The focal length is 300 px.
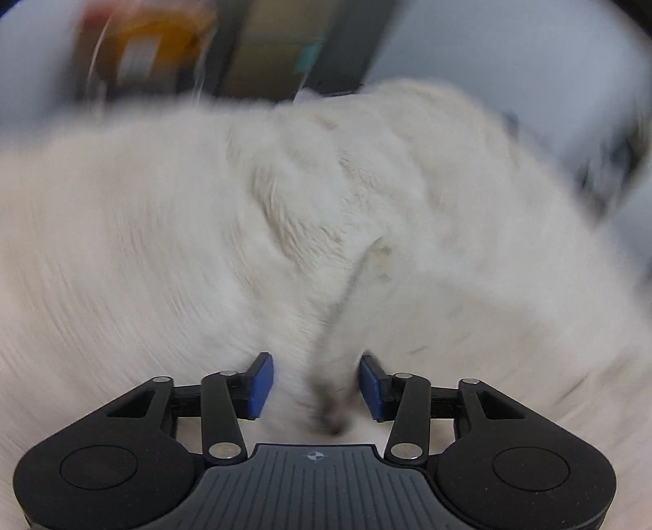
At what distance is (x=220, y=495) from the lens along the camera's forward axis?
47 millimetres

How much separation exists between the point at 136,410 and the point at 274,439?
0.232ft

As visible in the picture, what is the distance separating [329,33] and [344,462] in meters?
1.088

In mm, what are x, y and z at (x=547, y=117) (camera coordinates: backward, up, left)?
(-1383, 1203, -1590)

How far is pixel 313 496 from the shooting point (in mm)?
49

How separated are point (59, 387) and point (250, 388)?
3.61 inches

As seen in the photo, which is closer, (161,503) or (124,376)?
(161,503)

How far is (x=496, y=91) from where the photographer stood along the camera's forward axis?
5.065 feet

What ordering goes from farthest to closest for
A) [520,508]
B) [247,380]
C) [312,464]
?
[247,380] → [312,464] → [520,508]

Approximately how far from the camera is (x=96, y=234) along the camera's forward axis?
0.456 feet

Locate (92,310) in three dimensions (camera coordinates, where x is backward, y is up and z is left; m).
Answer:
(-0.123, -0.009, 0.110)

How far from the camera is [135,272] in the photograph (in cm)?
14.4

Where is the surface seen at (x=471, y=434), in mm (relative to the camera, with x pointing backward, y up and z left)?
(-64, -35, -39)

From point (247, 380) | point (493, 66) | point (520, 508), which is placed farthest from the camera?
point (493, 66)

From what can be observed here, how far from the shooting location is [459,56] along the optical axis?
1572mm

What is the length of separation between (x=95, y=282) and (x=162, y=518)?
13.3cm

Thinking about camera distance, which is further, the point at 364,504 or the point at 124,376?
the point at 124,376

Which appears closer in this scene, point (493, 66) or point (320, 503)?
point (320, 503)

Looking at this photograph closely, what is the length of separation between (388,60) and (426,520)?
2757 millimetres

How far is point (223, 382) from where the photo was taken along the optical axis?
0.321 ft

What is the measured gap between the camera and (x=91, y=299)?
12.4cm

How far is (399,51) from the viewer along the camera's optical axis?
5.980 feet

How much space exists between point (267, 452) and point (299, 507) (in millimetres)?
18
